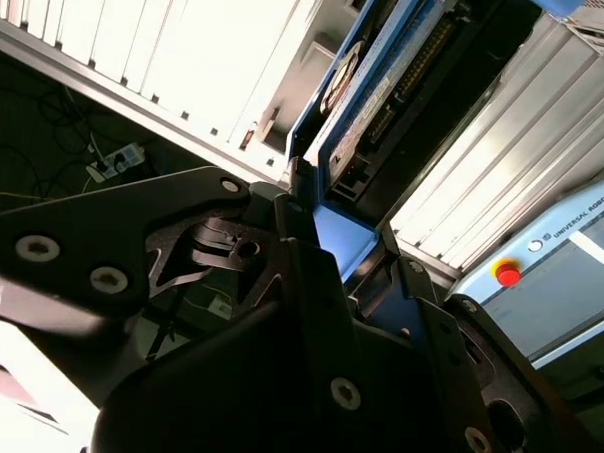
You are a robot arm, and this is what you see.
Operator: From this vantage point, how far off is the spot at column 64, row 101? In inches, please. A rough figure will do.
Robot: 53 in.
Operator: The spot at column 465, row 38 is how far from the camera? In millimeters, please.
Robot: 108 mm.
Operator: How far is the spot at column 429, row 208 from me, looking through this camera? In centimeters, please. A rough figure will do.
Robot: 53 cm.
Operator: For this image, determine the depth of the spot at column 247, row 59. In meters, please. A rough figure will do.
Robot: 0.45 m.
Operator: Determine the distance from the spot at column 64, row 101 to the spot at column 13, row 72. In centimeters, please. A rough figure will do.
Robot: 17 cm.
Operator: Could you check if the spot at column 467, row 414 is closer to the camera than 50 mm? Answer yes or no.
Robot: No.
